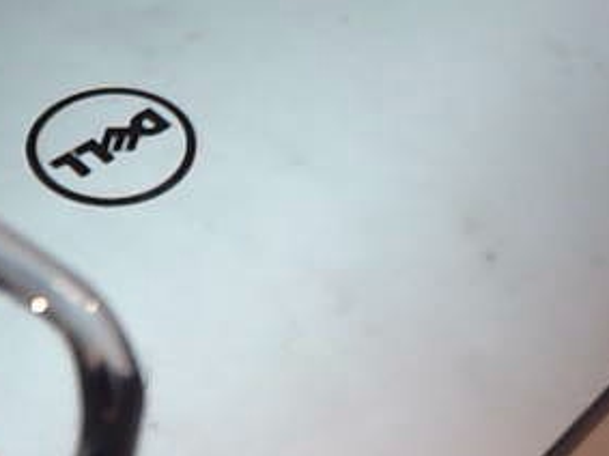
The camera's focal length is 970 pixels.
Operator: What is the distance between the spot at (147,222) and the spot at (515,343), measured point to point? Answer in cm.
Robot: 8.0 cm
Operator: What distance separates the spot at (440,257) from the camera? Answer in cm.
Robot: 21.8 cm
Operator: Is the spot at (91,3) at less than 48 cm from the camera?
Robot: yep
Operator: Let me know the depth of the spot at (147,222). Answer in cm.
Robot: 21.5 cm
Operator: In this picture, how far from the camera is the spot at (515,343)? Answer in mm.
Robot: 206 mm
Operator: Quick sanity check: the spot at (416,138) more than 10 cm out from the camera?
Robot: yep
